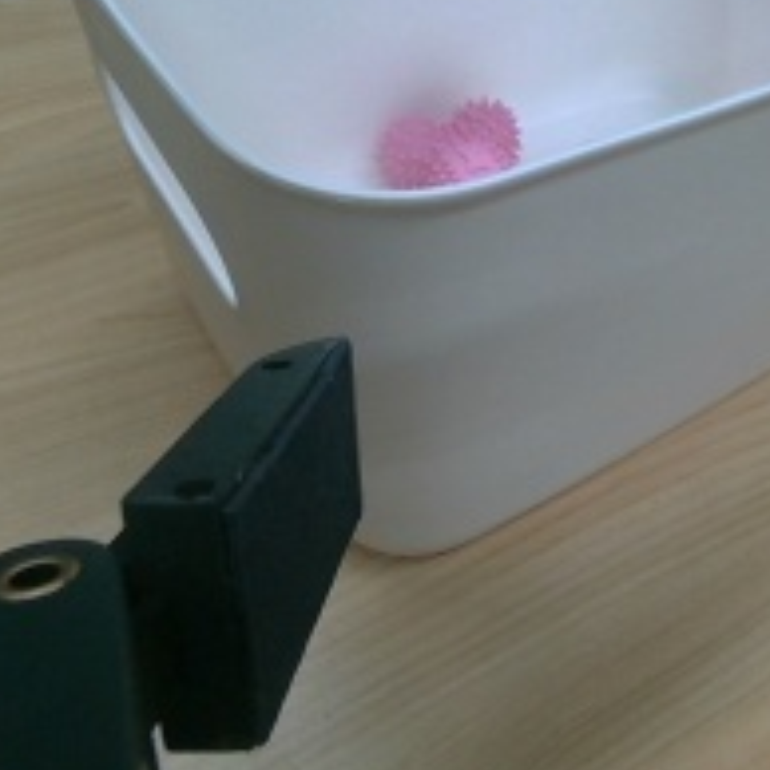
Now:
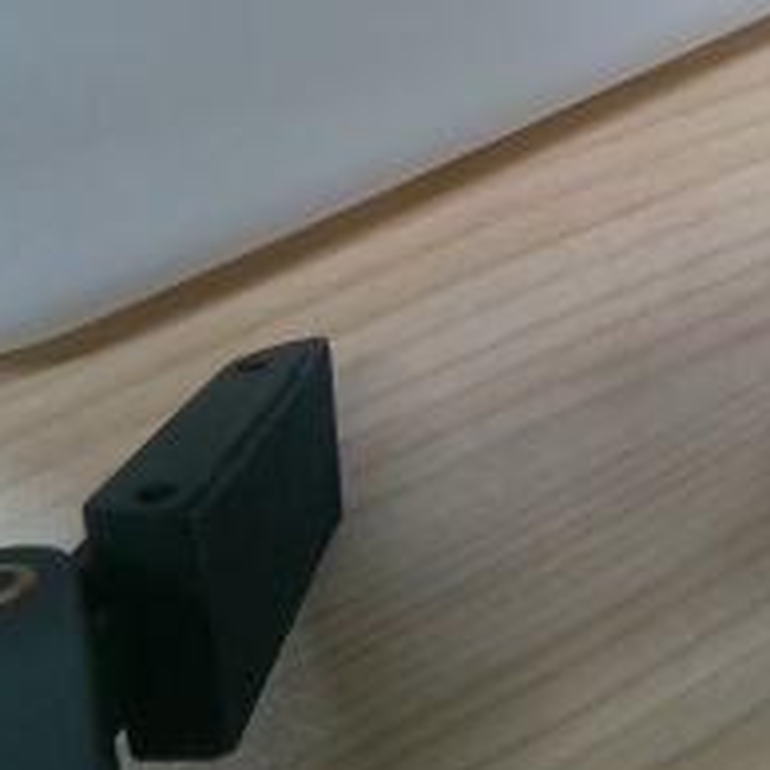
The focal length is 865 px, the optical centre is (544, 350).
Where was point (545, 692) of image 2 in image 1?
[674, 685]
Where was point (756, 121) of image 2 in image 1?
[730, 434]
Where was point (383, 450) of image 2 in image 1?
[593, 590]
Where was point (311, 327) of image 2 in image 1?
[551, 536]
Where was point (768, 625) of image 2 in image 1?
[756, 657]
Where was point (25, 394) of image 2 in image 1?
[433, 568]
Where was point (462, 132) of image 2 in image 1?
[618, 452]
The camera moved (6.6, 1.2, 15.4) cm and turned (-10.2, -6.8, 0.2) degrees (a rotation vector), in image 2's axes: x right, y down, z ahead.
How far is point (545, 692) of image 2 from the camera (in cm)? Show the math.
Same point in image 1: (674, 685)
Lens distortion: small
With the camera's turn undone = (674, 685) rotated by (10.2, 6.8, -0.2) degrees = (773, 523)
Shift in x = 773 - 545 = 228 px
Pixels from centre = 773 - 544 = 229 px
Depth = (focal length * move right - pixels from centre * move ahead) / shift = (865 * 6.6 - 229 * 15.4) / 228 = (5709 - 3526.6) / 228 = 2182.4 / 228 = 9.6 cm
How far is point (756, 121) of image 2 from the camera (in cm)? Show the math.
Same point in image 1: (730, 434)
Lens distortion: small
With the camera's turn undone = (730, 434) rotated by (10.2, 6.8, -0.2) degrees = (841, 279)
Shift in y = 279 - 121 = 158 px
Pixels from centre = 279 - 350 = -71 px
Depth = (focal length * move down - pixels from centre * move ahead) / shift = (865 * 1.2 - (-71) * 15.4) / 158 = (1038 - (-1093.4)) / 158 = 2131.4 / 158 = 13.5 cm
